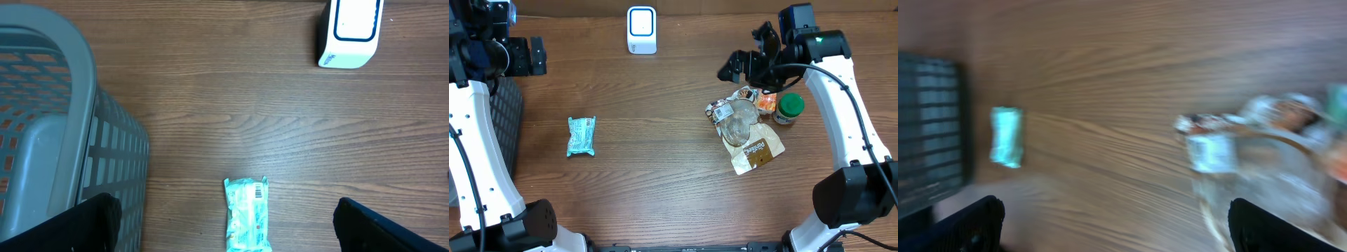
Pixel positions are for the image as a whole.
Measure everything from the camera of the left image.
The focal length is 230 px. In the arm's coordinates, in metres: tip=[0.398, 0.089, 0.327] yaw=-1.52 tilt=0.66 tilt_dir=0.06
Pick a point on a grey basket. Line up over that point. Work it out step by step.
Grey basket: at (42, 105)
Spot straight below the gripper: (226, 181)
Error right in the image: about -0.299 m
Error up in the image: about 0.120 m
Image right, in the arm's axes = (cos(yaw), sin(yaw)) = (cos(-1.52), sin(-1.52)) = (0.051, -0.999)
Image up, in the arm's axes = (-sin(yaw), cos(yaw)) = (0.999, 0.051)
Move = error right * image right + error up * image up = -0.299 * (0.051, -0.999) + 0.120 * (0.999, 0.051) = (0.105, 0.305) m
New position = tip + move = (0.398, 0.089) + (0.105, 0.305) = (0.503, 0.394) m
Distance to move = sqrt(0.105^2 + 0.305^2) = 0.323 m
Lined up before the move (within 0.02 m)? 0.323 >= 0.02, so no
